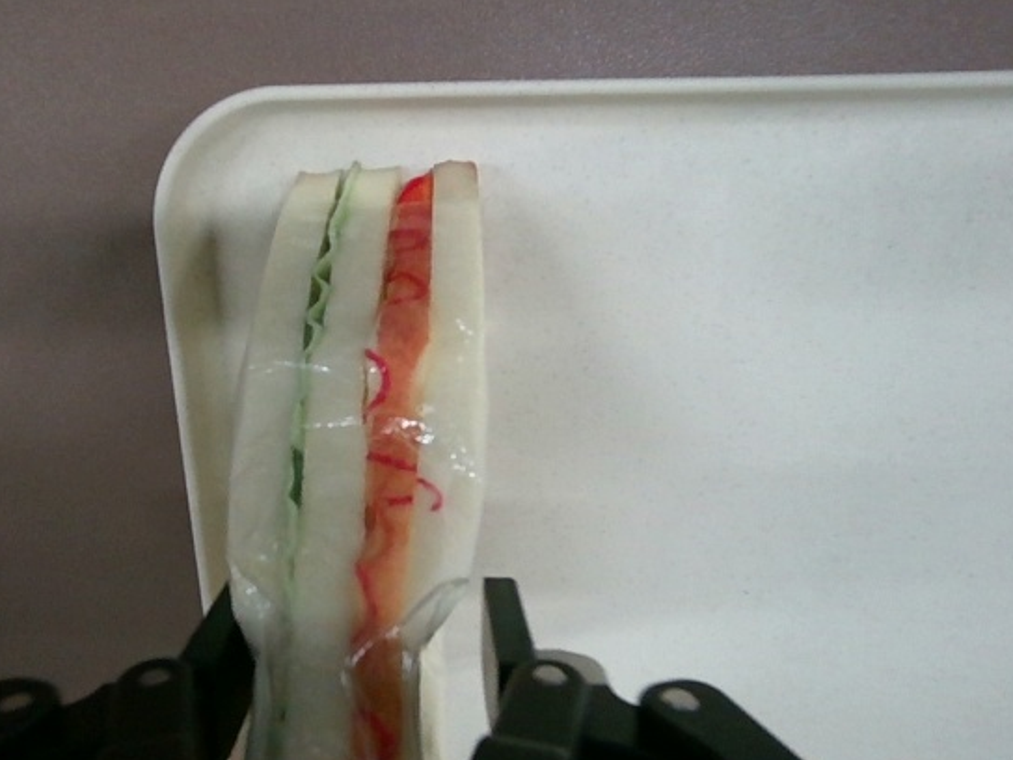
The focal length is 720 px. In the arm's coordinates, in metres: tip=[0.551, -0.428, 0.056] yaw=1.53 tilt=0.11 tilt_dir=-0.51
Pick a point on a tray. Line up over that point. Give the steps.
Tray: at (753, 280)
Going straight down, the gripper lands at: (376, 609)
Error right in the picture ≈ 0.097 m
Error up in the picture ≈ 0.068 m
Picture right, in the arm's axes = (cos(yaw), sin(yaw)) = (cos(1.53), sin(1.53)) = (0.041, 0.999)
Picture up, in the arm's axes = (-sin(yaw), cos(yaw)) = (-0.999, 0.041)
Move = error right × picture right + error up × picture up = 0.097 × (0.041, 0.999) + 0.068 × (-0.999, 0.041) = (-0.064, 0.100) m
Target = tip + move = (0.551, -0.428) + (-0.064, 0.100) = (0.487, -0.328) m
Distance to move = √((-0.064)² + 0.100²) = 0.119 m
Already lined up (within 0.02 m)? 0.119 ≥ 0.02, so no
